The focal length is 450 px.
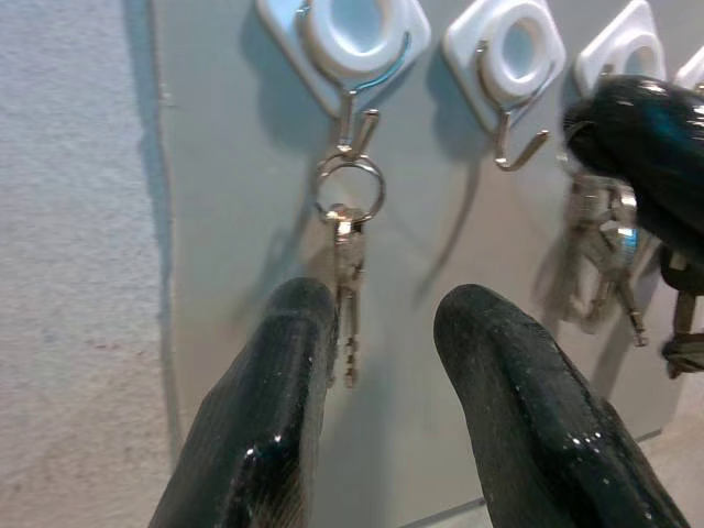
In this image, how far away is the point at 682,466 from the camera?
11.76 inches

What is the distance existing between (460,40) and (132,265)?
0.12 meters

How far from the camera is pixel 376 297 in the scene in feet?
0.51

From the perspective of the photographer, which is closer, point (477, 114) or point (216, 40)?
point (216, 40)

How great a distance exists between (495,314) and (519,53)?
0.364 feet

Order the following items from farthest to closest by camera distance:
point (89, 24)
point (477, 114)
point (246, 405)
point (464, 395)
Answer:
1. point (477, 114)
2. point (89, 24)
3. point (464, 395)
4. point (246, 405)

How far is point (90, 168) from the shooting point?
0.12 meters

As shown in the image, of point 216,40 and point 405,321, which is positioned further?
point 405,321

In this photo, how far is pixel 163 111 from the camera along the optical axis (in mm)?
118

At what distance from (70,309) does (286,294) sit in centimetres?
7.4

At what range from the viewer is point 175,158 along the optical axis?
122mm

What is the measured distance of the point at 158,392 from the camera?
0.459 ft

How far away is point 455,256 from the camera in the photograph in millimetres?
169

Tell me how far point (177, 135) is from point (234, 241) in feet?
0.11

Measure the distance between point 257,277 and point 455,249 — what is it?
0.07 meters

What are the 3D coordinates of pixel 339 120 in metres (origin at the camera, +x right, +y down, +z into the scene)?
(-0.005, -0.044, 0.134)

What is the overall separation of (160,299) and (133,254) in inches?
0.61

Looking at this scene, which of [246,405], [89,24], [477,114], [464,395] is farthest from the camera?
[477,114]

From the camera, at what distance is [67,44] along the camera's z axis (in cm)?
10.8

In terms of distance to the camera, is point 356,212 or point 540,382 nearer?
point 540,382

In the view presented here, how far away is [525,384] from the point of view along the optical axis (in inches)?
2.49

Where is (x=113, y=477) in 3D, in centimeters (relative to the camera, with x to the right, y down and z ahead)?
(-7.8, 6.7, 14.2)

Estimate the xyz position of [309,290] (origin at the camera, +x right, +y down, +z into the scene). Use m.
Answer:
(-0.010, 0.005, 0.090)
